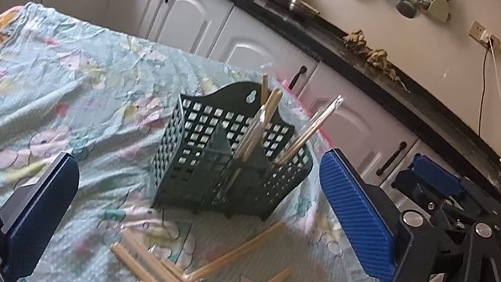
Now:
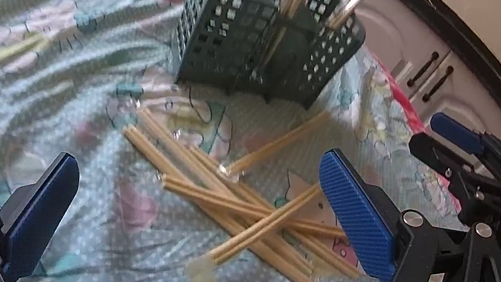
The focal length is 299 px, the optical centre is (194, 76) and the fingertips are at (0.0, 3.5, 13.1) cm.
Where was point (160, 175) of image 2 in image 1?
[137, 281]
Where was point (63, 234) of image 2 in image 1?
out of view
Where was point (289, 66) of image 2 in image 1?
[245, 193]
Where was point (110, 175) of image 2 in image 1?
[101, 280]
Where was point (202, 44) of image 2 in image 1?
[176, 173]
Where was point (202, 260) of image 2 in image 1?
out of view
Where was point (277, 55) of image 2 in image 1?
[235, 185]
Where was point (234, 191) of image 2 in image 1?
out of view
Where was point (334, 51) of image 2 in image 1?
[286, 178]
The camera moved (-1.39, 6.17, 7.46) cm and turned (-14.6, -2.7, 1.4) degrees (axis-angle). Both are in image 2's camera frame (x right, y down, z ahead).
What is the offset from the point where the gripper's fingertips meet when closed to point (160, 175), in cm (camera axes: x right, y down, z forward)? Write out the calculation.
Same point in image 1: (137, 281)
Lens distortion: too large to triangulate
Depth ≈ 20.7 cm
Right of the camera ≈ -2.5 cm
Down from the camera ≈ 7.2 cm
From the fingertips = (right, down, depth) - fingertips = (-2.5, 7.2, 20.7) - (0.0, 3.5, 13.1) = (-2.5, 3.7, 7.6) cm
Would the fingertips close on that exact spot? no
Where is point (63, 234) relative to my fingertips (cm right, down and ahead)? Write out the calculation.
Same point in image 1: out of view, so can't triangulate
Depth ≈ 14.9 cm
Right of the camera ≈ -8.0 cm
Down from the camera ≈ 9.5 cm
From the fingertips = (right, down, depth) - fingertips = (-8.0, 9.5, 14.9) - (0.0, 3.5, 13.1) = (-8.0, 6.0, 1.8) cm
Would the fingertips close on that exact spot? no
